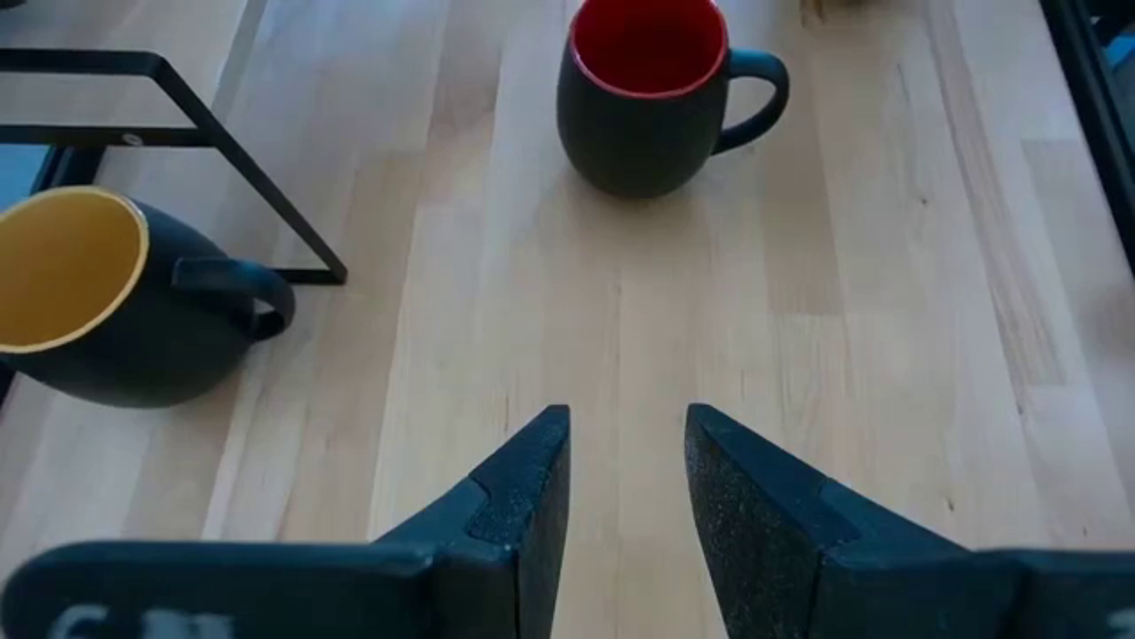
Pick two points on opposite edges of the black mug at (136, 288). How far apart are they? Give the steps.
Actual span ≈ 9.8 cm
Edge pixels: (86, 398), (169, 216)
Span in pixels = √((169 − 86)² + (398 − 216)²) = 200 px
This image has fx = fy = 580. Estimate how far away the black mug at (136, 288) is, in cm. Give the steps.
Depth = focal length × actual span / span in pixels = 580 × 9.8 / 200 = 28.4 cm
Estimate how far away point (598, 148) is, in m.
0.329
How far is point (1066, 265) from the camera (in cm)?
36.7
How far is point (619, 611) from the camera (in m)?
0.299
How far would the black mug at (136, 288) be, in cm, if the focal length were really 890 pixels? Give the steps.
Depth = focal length × actual span / span in pixels = 890 × 9.8 / 200 = 43.6 cm
